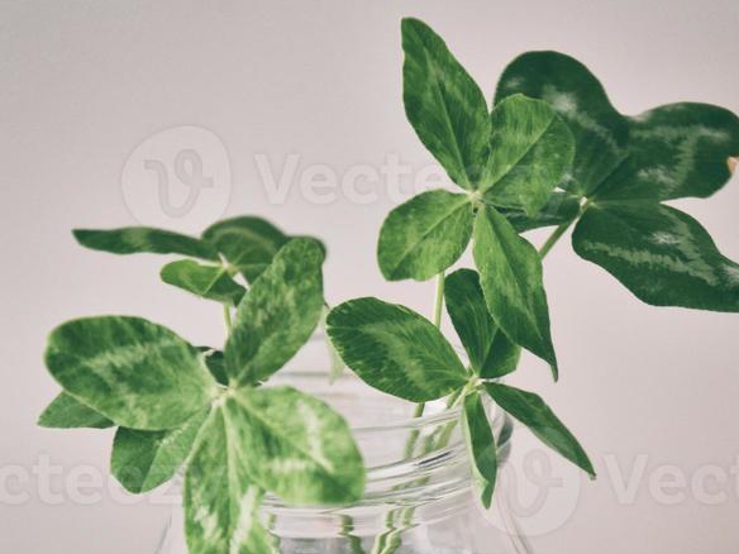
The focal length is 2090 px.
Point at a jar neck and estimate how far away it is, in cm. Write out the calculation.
Location: (395, 462)
Edges: (263, 502), (511, 426)
Size in pixels = √((511 - 263)² + (502 - 426)²) = 259 px
Physical size ≈ 4.4 cm
Depth = focal length · physical size / size in pixels = 2090 · 4.4 / 259 = 35.5 cm
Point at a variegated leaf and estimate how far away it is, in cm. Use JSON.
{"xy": [224, 524], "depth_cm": 31.1}
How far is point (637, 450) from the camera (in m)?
0.531
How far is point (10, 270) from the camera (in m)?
0.436
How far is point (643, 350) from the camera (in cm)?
52.0
